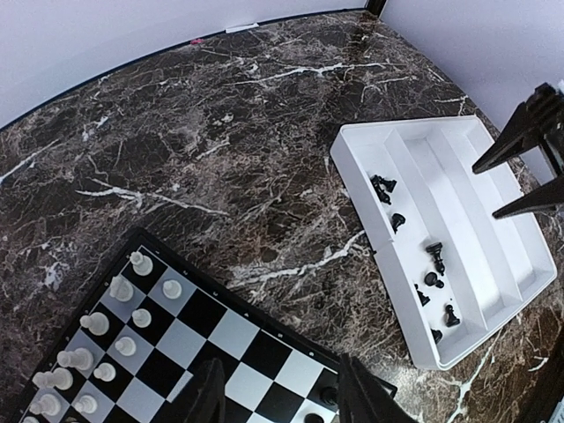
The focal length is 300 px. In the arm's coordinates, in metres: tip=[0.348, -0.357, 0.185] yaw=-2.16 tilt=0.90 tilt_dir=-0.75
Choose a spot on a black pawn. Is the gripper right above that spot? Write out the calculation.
Black pawn: at (453, 321)
Spot straight below the gripper: (246, 361)
Error right in the picture ≈ 0.214 m
Error up in the picture ≈ 0.022 m
Picture right, in the arm's axes = (cos(yaw), sin(yaw)) = (cos(-2.16), sin(-2.16)) = (-0.556, -0.831)
Picture up, in the arm's axes = (-sin(yaw), cos(yaw)) = (0.831, -0.556)
Move = error right × picture right + error up × picture up = 0.214 × (-0.556, -0.831) + 0.022 × (0.831, -0.556) = (-0.101, -0.190) m
Goal = tip + move = (0.348, -0.357) + (-0.101, -0.190) = (0.247, -0.547) m
Distance to move = √((-0.101)² + (-0.190)²) = 0.215 m
Lined up (within 0.02 m)? 0.215 ≥ 0.02, so no
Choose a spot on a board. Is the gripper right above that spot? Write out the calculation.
Board: at (278, 372)
Spot straight below the gripper: (246, 361)
Error right in the picture ≈ 0.027 m
Error up in the picture ≈ -0.008 m
Picture right, in the arm's axes = (cos(yaw), sin(yaw)) = (cos(-2.16), sin(-2.16)) = (-0.556, -0.831)
Picture up, in the arm's axes = (-sin(yaw), cos(yaw)) = (0.831, -0.556)
Move = error right × picture right + error up × picture up = 0.027 × (-0.556, -0.831) + (-0.008) × (0.831, -0.556) = (-0.022, -0.018) m
Goal = tip + move = (0.348, -0.357) + (-0.022, -0.018) = (0.326, -0.375) m
Distance to move = √((-0.022)² + (-0.018)²) = 0.028 m
Lined up (within 0.02 m)? 0.028 ≥ 0.02, so no
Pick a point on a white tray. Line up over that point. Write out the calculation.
White tray: at (498, 260)
Spot straight below the gripper: (246, 361)
Error right in the picture ≈ 0.306 m
Error up in the picture ≈ 0.086 m
Picture right, in the arm's axes = (cos(yaw), sin(yaw)) = (cos(-2.16), sin(-2.16)) = (-0.556, -0.831)
Picture up, in the arm's axes = (-sin(yaw), cos(yaw)) = (0.831, -0.556)
Move = error right × picture right + error up × picture up = 0.306 × (-0.556, -0.831) + 0.086 × (0.831, -0.556) = (-0.099, -0.302) m
Goal = tip + move = (0.348, -0.357) + (-0.099, -0.302) = (0.249, -0.659) m
Distance to move = √((-0.099)² + (-0.302)²) = 0.318 m
Already lined up (within 0.02 m)? 0.318 ≥ 0.02, so no
